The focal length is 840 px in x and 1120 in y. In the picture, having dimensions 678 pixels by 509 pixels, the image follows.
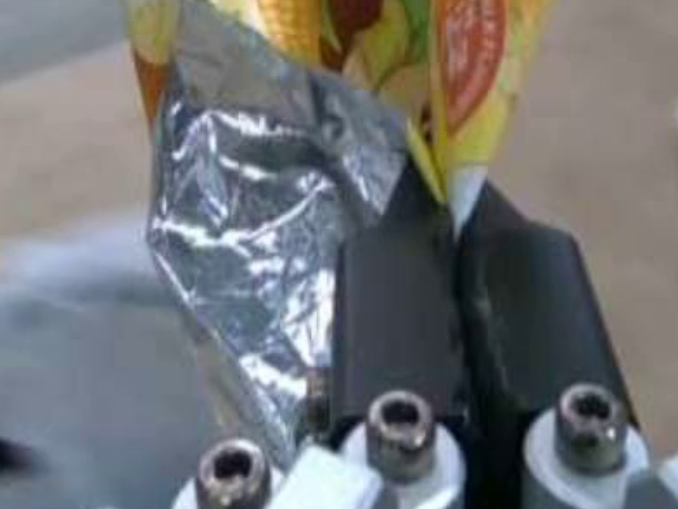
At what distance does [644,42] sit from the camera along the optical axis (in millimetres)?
1007

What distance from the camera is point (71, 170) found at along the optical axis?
0.951 meters

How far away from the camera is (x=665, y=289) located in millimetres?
753

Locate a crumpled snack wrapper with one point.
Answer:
(345, 44)

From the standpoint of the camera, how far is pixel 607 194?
841 millimetres

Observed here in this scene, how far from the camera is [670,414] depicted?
66.9 centimetres

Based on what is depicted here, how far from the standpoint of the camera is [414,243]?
0.119 meters

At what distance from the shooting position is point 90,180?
93.9 centimetres
